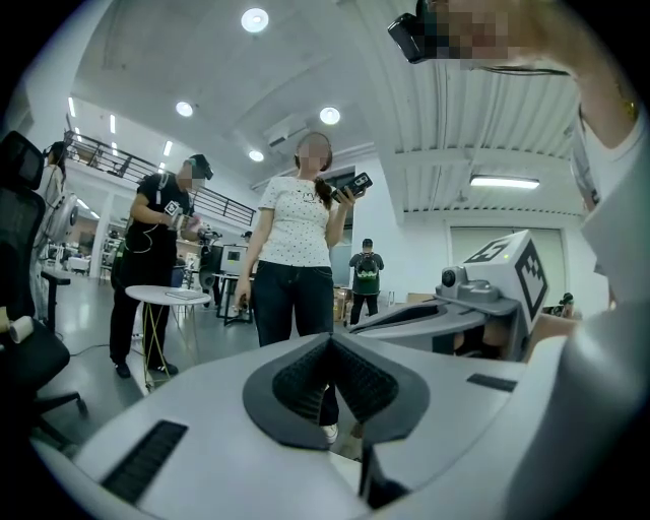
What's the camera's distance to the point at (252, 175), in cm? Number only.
589.6
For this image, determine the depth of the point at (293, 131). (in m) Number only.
3.801
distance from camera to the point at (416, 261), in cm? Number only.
323.7
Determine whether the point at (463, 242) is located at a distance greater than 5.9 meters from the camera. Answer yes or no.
No
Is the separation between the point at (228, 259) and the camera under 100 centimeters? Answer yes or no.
No
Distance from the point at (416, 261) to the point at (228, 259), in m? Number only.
3.758
